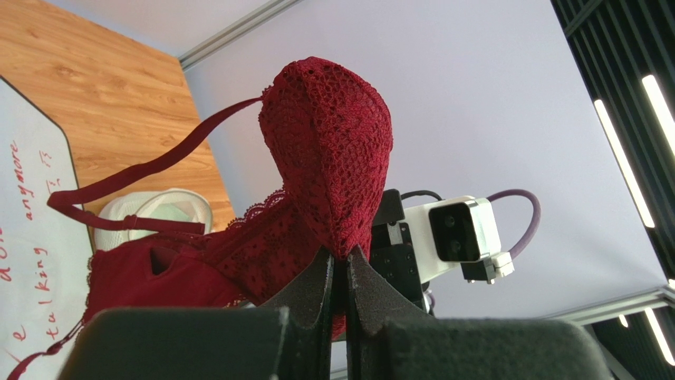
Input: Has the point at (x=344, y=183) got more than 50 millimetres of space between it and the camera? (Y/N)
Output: Y.
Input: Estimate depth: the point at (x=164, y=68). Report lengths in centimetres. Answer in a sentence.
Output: The point at (x=164, y=68) appears at a camera distance of 92.0 centimetres.
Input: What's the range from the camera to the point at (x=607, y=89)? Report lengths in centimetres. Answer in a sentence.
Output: The point at (x=607, y=89) sits 234.5 centimetres from the camera.
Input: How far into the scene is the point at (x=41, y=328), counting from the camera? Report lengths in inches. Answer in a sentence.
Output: From the viewpoint of this photo, the point at (x=41, y=328) is 13.9 inches away.
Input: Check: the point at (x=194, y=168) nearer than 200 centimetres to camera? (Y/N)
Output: Y.
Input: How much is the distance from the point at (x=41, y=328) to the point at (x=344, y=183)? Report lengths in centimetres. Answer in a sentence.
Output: The estimated distance from the point at (x=344, y=183) to the point at (x=41, y=328) is 41.7 centimetres.
